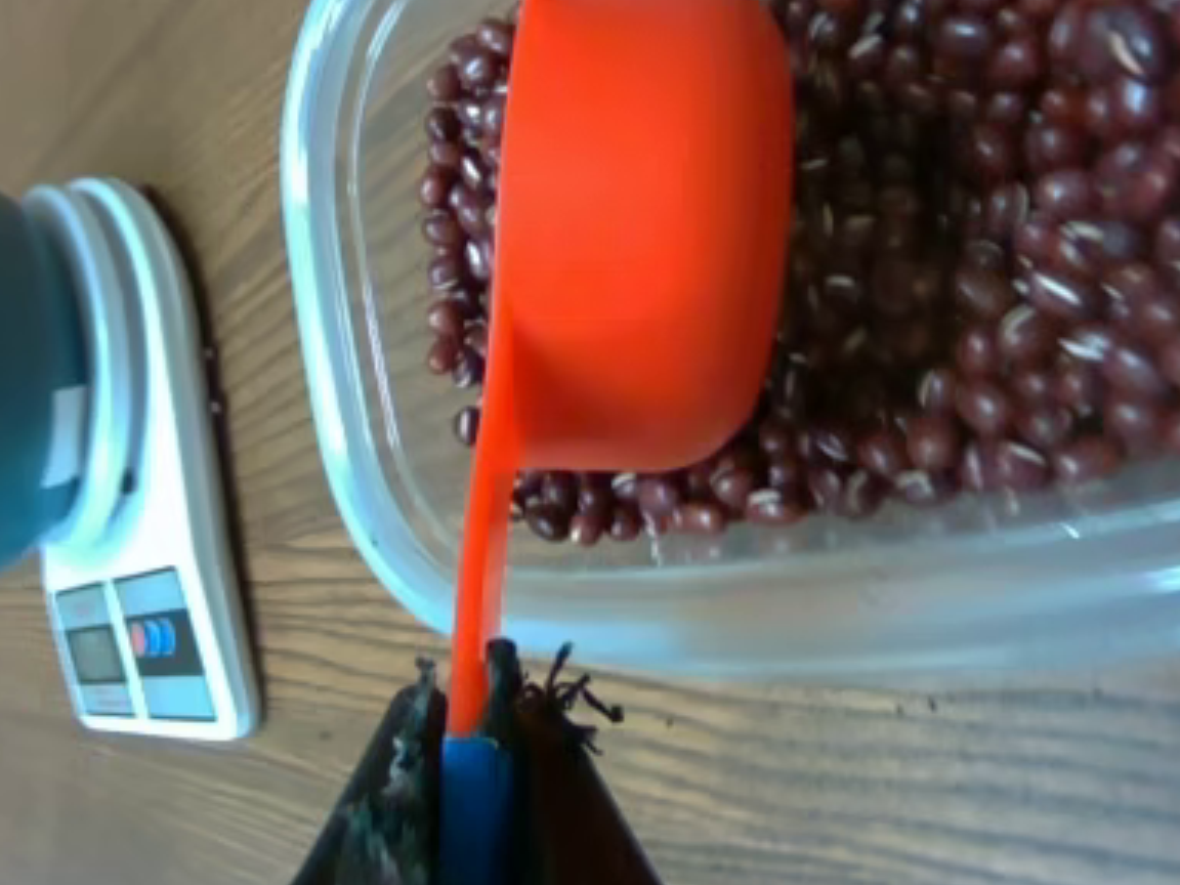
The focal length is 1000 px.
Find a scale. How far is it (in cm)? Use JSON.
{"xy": [149, 622], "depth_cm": 36.7}
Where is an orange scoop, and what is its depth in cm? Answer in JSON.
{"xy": [646, 149], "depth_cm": 10.6}
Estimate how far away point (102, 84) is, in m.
0.43
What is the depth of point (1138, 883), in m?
0.15
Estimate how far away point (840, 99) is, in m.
0.13
